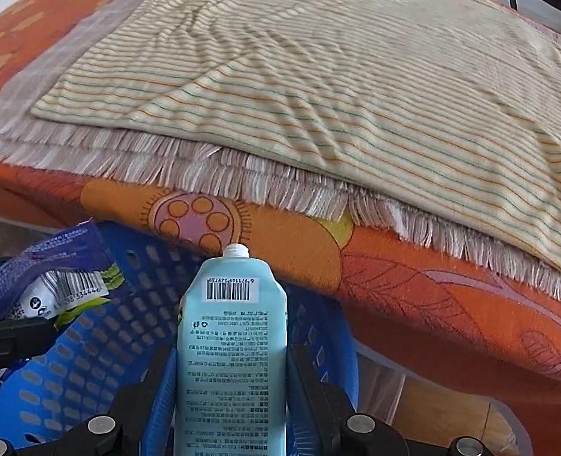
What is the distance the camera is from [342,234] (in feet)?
0.624

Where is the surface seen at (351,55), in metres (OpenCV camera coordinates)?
(0.062, -0.142, 0.277)

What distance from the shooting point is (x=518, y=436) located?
0.287m

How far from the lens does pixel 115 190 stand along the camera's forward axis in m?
0.205

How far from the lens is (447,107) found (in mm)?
244

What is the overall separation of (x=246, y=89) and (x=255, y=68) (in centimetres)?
2.8

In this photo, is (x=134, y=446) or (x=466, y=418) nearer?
(x=134, y=446)

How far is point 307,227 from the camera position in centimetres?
19.2

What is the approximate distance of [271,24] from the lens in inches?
12.26

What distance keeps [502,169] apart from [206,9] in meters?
0.310

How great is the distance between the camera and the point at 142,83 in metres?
0.258

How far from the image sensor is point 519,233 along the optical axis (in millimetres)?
186

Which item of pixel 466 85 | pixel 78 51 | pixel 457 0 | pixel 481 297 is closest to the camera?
pixel 481 297

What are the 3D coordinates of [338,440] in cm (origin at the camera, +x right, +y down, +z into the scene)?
(1.4, 4.6, 7.1)

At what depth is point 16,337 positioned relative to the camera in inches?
4.47

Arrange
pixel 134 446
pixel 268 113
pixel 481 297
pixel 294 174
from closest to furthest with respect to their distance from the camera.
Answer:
pixel 134 446 < pixel 481 297 < pixel 294 174 < pixel 268 113

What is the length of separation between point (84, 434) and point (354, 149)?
19.4cm

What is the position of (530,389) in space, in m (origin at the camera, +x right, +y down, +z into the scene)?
(0.199, 0.116, 0.216)

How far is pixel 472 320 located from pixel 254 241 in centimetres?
11.9

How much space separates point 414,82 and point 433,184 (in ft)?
0.340

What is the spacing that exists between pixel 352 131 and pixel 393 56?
0.119 meters

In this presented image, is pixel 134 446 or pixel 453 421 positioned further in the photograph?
pixel 453 421

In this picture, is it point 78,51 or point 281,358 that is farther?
point 78,51
